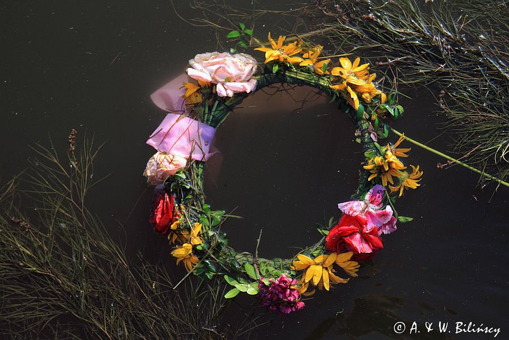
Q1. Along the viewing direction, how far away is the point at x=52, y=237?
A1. 103.6 centimetres

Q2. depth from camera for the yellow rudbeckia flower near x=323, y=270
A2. 100.3 centimetres

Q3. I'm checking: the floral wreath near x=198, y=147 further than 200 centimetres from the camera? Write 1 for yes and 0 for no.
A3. 0

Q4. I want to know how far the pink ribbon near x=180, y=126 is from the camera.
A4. 101.6 centimetres

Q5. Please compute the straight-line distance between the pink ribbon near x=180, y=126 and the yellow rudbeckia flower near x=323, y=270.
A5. 25.6 centimetres

